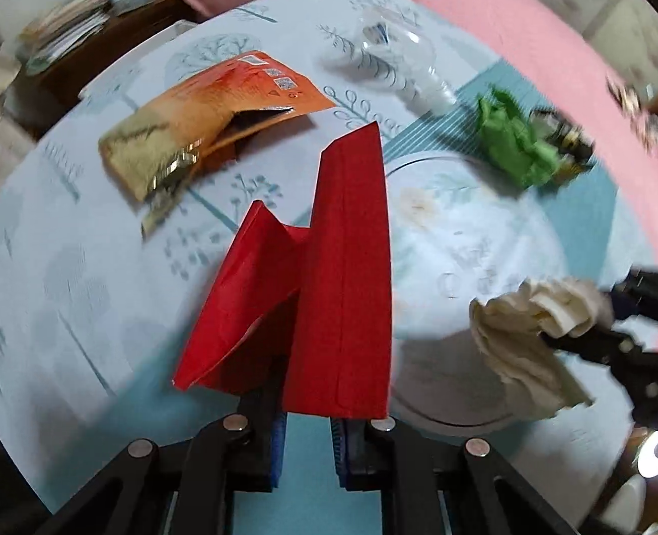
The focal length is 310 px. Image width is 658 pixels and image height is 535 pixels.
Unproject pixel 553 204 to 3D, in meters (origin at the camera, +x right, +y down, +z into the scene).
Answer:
(0.196, -0.057, 0.214)

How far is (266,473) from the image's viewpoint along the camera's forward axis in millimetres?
59

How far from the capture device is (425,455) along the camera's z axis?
0.062 m

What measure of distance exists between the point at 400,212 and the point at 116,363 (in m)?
0.188

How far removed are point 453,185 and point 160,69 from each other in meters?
0.248

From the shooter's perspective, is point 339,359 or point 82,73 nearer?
point 339,359

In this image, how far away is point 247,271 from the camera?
0.384 feet

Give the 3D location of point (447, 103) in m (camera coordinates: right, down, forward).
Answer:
(0.101, -0.137, 0.221)

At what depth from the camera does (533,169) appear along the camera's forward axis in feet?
0.620

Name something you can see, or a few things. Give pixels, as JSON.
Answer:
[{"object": "folded red envelope", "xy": [334, 273]}]

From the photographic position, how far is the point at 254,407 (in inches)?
3.14

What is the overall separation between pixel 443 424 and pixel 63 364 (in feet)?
0.751

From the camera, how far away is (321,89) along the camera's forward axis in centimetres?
20.3

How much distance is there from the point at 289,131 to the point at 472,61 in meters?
0.234

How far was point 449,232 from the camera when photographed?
186 mm

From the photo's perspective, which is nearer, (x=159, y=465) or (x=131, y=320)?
(x=159, y=465)

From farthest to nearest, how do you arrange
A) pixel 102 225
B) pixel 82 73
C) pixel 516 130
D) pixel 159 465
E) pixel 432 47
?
pixel 82 73
pixel 432 47
pixel 516 130
pixel 102 225
pixel 159 465

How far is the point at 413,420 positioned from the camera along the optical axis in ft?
0.500
